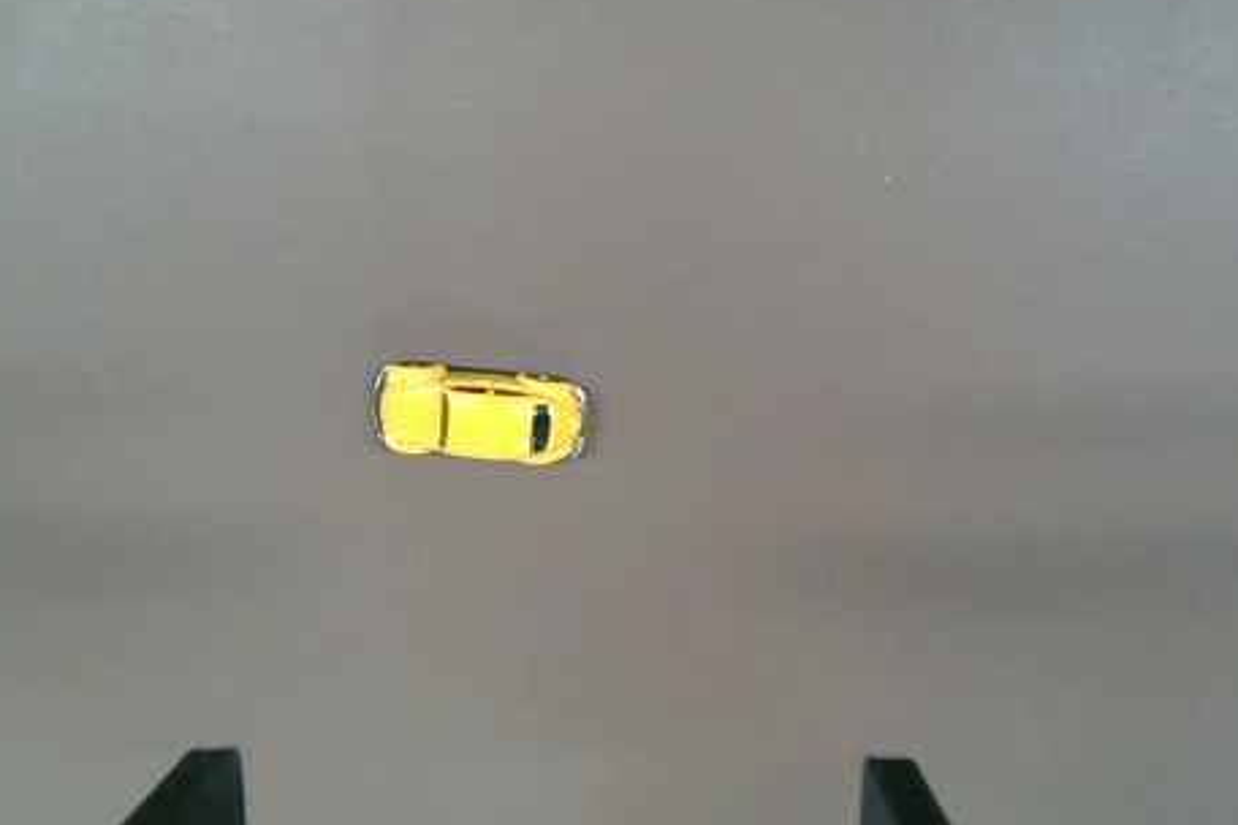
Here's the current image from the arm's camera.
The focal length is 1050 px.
Q1. The yellow beetle car at 476,413 — real length?
[A] 0.109 m [B] 0.163 m
A1. A

Q2. What would you say the width of the yellow beetle car at 476,413 is?
[A] 0.092 m [B] 0.045 m
A2. B

